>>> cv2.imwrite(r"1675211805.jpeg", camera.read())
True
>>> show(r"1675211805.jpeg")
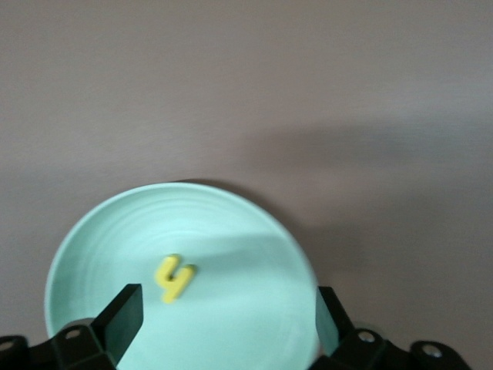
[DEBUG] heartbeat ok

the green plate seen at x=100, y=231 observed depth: 8.7 inches.
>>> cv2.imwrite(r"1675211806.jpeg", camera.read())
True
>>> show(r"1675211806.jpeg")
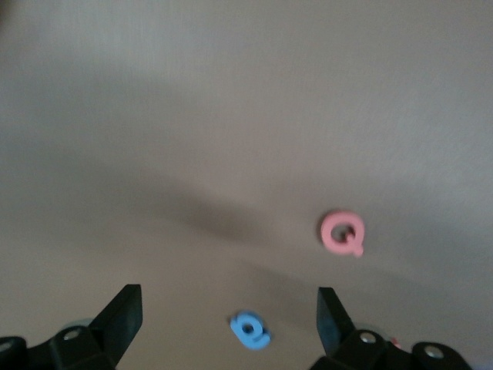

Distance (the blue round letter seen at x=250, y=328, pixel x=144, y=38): 9.6 inches.
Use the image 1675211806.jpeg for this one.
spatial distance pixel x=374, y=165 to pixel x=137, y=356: 10.3 inches.
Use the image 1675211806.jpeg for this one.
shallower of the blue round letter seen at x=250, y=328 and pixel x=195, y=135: Pixel x=195, y=135.
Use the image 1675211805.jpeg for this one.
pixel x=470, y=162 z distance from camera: 8.7 inches.
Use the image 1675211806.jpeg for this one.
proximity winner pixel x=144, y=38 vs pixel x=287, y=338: Pixel x=144, y=38.
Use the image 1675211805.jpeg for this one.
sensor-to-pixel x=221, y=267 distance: 9.0 inches.
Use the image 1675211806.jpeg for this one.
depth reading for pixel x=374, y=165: 8.7 inches.
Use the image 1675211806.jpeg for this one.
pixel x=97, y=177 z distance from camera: 9.2 inches.
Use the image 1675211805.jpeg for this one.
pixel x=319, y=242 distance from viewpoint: 9.1 inches.
